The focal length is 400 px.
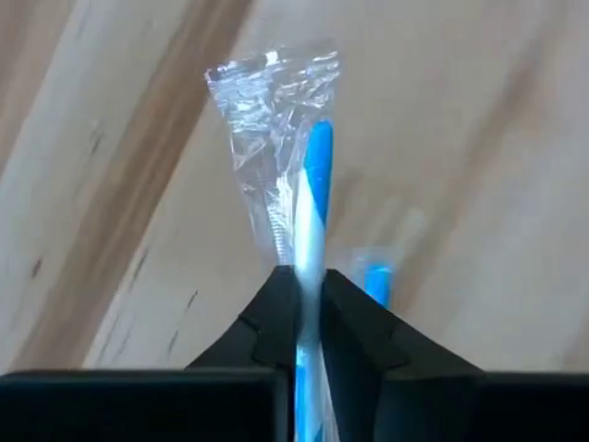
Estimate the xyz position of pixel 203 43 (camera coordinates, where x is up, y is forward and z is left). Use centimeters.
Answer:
(5.2, 11.4, 2.7)

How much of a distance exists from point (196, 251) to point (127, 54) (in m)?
0.06

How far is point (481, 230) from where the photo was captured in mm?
153

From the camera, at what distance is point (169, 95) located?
0.12 m

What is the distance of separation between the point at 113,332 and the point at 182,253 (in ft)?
0.11

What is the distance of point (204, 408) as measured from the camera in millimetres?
34

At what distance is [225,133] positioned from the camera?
0.12 meters

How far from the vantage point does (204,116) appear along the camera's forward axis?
4.61 inches

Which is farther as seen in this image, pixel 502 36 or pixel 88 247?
pixel 502 36

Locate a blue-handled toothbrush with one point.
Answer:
(312, 173)

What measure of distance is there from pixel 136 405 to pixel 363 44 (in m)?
0.12

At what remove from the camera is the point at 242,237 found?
127mm

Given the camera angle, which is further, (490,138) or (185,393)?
(490,138)

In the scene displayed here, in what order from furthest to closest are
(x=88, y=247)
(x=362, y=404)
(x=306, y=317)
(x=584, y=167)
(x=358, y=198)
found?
(x=584, y=167) → (x=358, y=198) → (x=88, y=247) → (x=306, y=317) → (x=362, y=404)

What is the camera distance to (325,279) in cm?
9.7

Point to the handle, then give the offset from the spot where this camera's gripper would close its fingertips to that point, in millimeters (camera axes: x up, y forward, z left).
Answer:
[303, 263], offset (9, -4, 1)

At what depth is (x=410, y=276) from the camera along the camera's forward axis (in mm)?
149

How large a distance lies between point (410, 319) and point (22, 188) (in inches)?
5.43

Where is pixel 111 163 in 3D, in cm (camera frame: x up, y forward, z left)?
(1.7, 11.4, 5.4)
